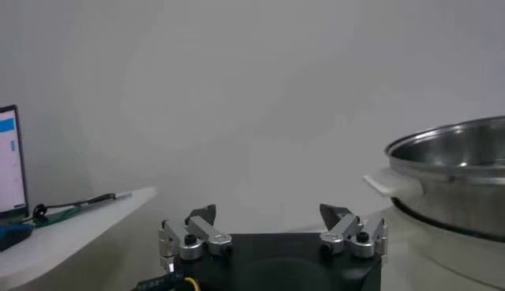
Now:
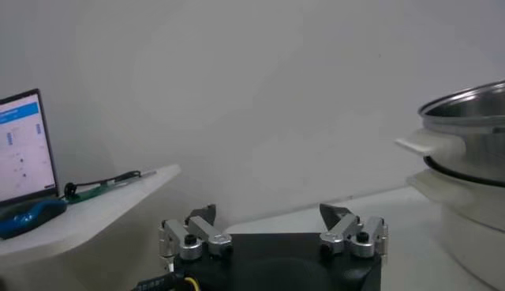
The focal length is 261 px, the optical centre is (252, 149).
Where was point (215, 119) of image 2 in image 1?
[196, 142]
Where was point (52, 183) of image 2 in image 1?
[22, 202]
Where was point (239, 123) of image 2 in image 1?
[219, 148]
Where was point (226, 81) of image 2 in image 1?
[209, 105]
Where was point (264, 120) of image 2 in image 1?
[244, 145]
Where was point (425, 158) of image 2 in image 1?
[392, 195]
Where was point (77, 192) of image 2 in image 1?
[47, 214]
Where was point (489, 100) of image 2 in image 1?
[450, 140]
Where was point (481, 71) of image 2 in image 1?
[449, 109]
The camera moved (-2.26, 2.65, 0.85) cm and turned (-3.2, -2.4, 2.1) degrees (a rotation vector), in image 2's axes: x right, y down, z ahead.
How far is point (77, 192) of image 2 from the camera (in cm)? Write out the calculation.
Same point in image 1: (47, 214)
Lens distortion: small
Without the rotation = (47, 214) rotated by (3.2, 2.4, -2.1) degrees = (69, 204)
Disparity in y = 204 - 192 = 12 px
Pixels from centre = 204 - 149 = 55 px
Depth = (focal length * move down - pixels from centre * move ahead) / disparity = (261 * 2.65 - 55 * 0.85) / 12 = (691.65 - 46.75) / 12 = 644.9 / 12 = 53.7 cm
